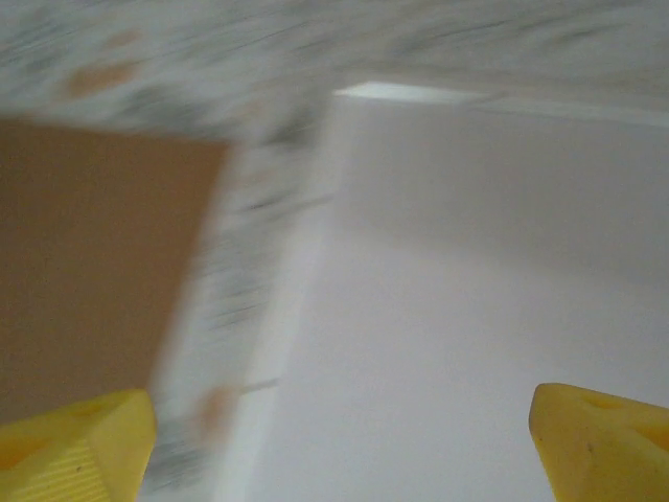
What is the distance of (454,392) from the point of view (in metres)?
0.229

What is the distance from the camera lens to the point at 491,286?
0.239 m

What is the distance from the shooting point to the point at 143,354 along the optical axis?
27.9cm

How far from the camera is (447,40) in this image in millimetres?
291

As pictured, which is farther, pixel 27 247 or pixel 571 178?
pixel 27 247

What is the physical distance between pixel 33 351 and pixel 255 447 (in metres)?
0.190

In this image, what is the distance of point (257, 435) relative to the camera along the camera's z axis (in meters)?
0.247

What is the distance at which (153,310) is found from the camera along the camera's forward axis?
0.287 m

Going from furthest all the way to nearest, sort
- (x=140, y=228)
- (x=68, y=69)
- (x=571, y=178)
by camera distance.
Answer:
(x=68, y=69) > (x=140, y=228) > (x=571, y=178)

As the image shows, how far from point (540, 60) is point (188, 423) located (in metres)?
0.332

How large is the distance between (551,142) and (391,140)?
0.101 meters

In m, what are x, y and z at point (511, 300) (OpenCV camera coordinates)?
(0.100, 0.029, 0.235)

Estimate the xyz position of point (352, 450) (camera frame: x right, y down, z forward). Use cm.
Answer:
(0.9, 11.4, 23.3)

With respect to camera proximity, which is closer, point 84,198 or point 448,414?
point 448,414

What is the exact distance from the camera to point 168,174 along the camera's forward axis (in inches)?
12.45

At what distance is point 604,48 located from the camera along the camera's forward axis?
26.2 centimetres

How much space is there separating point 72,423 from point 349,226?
0.690 feet
